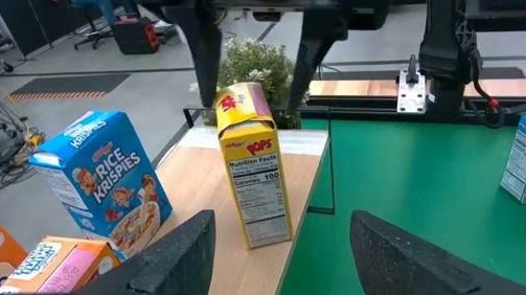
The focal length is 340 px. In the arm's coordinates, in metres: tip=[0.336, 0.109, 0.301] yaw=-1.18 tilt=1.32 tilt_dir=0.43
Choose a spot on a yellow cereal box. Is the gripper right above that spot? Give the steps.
Yellow cereal box: at (246, 125)
Spot straight below the gripper: below the image
Offset right in the image ≈ -0.020 m
Offset up in the image ≈ 0.129 m
Image right, in the arm's axes = (cos(yaw), sin(yaw)) = (cos(-1.18), sin(-1.18)) = (0.381, -0.925)
Image up, in the arm's axes = (-sin(yaw), cos(yaw)) = (0.925, 0.381)
Move = offset right × image right + offset up × image up = -0.020 × (0.381, -0.925) + 0.129 × (0.925, 0.381) = (0.112, 0.068) m
Target = tip + move = (0.336, 0.109) + (0.112, 0.068) = (0.448, 0.177) m
Distance to move = √(0.112² + 0.068²) = 0.131 m
Lined up (within 0.02 m)? 0.131 ≥ 0.02, so no
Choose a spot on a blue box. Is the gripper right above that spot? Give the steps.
Blue box: at (90, 161)
Spot straight below the gripper: below the image
Offset right in the image ≈ -0.146 m
Offset up in the image ≈ 0.137 m
Image right, in the arm's axes = (cos(yaw), sin(yaw)) = (cos(-1.18), sin(-1.18)) = (0.381, -0.925)
Image up, in the arm's axes = (-sin(yaw), cos(yaw)) = (0.925, 0.381)
Move = offset right × image right + offset up × image up = -0.146 × (0.381, -0.925) + 0.137 × (0.925, 0.381) = (0.071, 0.187) m
Target = tip + move = (0.336, 0.109) + (0.071, 0.187) = (0.407, 0.296) m
Distance to move = √(0.071² + 0.187²) = 0.200 m
Lined up (within 0.02 m)? 0.200 ≥ 0.02, so no
